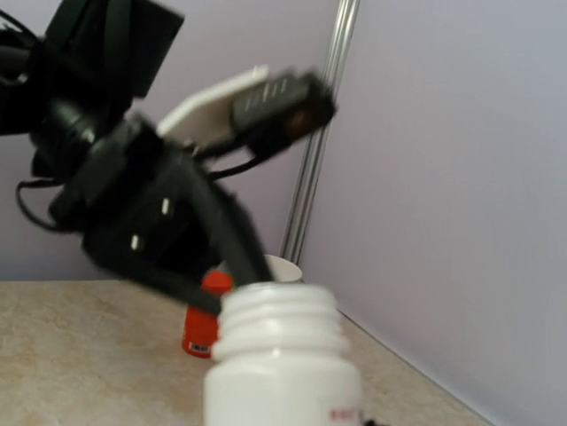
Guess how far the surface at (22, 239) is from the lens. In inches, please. 27.1 in.
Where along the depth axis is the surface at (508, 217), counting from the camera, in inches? 23.7 in.
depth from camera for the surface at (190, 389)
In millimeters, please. 520 mm.
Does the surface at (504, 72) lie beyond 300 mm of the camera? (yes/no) Yes.
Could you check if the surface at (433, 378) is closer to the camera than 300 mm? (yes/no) No.
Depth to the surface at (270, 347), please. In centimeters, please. 8.1 cm.
